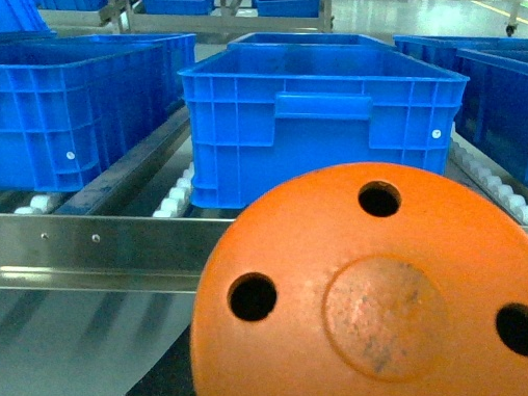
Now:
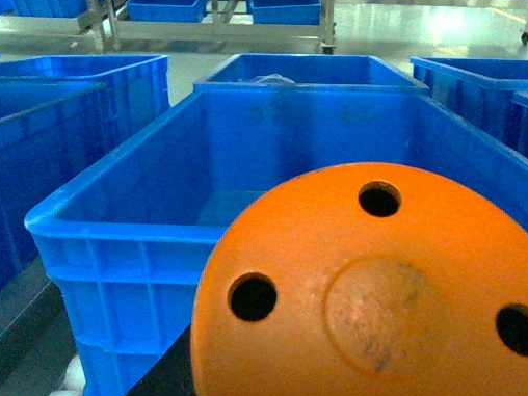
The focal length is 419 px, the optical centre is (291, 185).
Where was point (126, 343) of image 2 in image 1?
[221, 140]
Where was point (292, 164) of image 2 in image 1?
hidden
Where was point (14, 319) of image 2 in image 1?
[135, 166]
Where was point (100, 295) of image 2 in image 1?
[212, 109]
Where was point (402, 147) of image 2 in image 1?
hidden
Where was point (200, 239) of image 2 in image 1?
[263, 76]
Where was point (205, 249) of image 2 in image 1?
[264, 84]
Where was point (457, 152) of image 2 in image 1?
[408, 76]
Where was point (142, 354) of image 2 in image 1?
[229, 146]
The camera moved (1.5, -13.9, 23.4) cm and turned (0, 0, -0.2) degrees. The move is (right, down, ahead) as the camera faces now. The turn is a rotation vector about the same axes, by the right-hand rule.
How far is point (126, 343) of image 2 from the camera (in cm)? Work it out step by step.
Same point in image 1: (221, 140)
Lens distortion: small
Corrected for the turn = (221, 140) rotated by (0, 0, 0.2) degrees = (221, 140)
Shift in y = 140 − 343 = -203 px
Pixels from centre = 140 − 185 = -45 px
Depth = (focal length × move down − pixels from centre × move ahead) ÷ shift = (419 × (-13.9) − (-45) × 23.4) ÷ (-203) = (-5824.1 − (-1053)) ÷ (-203) = -4771.1 ÷ (-203) = 23.5 cm
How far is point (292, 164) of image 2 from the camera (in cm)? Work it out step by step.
Same point in image 1: hidden, so can't triangulate
Estimated depth ≈ 62.7 cm
